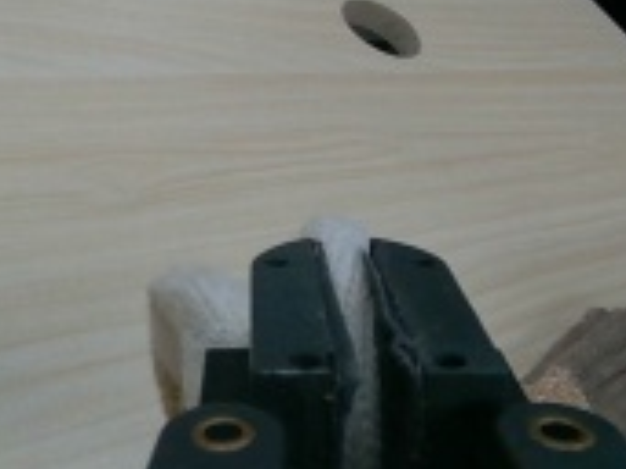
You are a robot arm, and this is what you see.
Work out whether the spot at (107, 349) or the spot at (250, 111) is the more distant one.
spot at (250, 111)
For the spot at (151, 258) and the spot at (408, 152), which is farther from the camera?
spot at (408, 152)
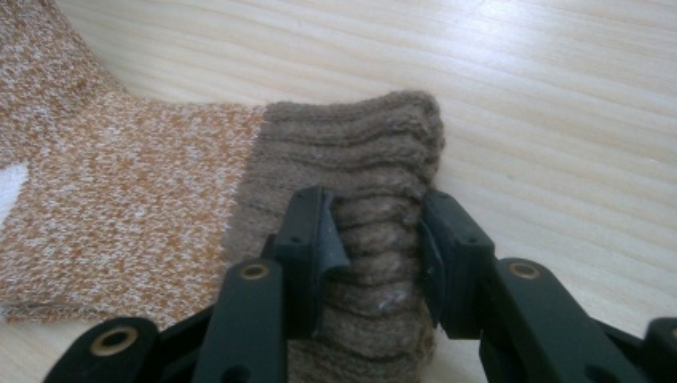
Work out whether the spot at (200, 120) or the bunched ribbed cuff at (360, 150) is the more distant one.
spot at (200, 120)
For the spot at (174, 244) and the spot at (174, 77), which is farther from the camera?
spot at (174, 77)
